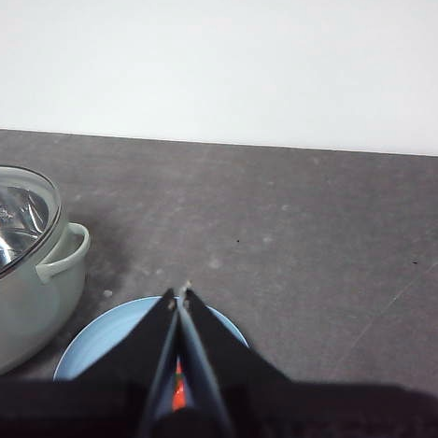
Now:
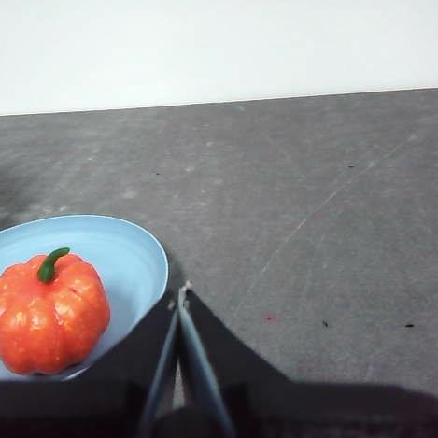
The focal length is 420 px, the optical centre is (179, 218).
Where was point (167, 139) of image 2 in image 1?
[245, 194]
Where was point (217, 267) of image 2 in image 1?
[292, 366]
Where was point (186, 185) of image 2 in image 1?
[264, 260]
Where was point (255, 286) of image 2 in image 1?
hidden
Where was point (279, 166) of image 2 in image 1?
[349, 250]
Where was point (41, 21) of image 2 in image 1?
[137, 61]
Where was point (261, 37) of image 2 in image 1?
[344, 96]
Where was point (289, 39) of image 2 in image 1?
[371, 100]
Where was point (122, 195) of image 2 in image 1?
[209, 264]
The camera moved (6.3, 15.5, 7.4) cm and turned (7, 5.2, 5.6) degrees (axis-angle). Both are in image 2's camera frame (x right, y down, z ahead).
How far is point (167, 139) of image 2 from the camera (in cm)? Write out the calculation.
In image 1: (245, 194)
Lens distortion: small
Without the rotation = (245, 194) rotated by (-7, -5.2, -5.6) degrees = (206, 241)
Shift in y = 241 - 139 = 102 px
Pixels from centre = 241 - 218 = 23 px
Depth = (focal length * move down - pixels from centre * move ahead) / shift = (420 * 15.5 - 23 * 7.4) / 102 = (6510 - 170.2) / 102 = 6339.8 / 102 = 62.2 cm
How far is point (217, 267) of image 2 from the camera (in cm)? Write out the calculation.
In image 1: (292, 366)
Lens distortion: small
Without the rotation = (292, 366) rotated by (-7, -5.2, -5.6) degrees = (273, 412)
Shift in y = 412 - 267 = 145 px
Pixels from centre = 412 - 218 = 194 px
Depth = (focal length * move down - pixels from centre * move ahead) / shift = (420 * 15.5 - 194 * 7.4) / 145 = (6510 - 1435.6) / 145 = 5074.4 / 145 = 35.0 cm
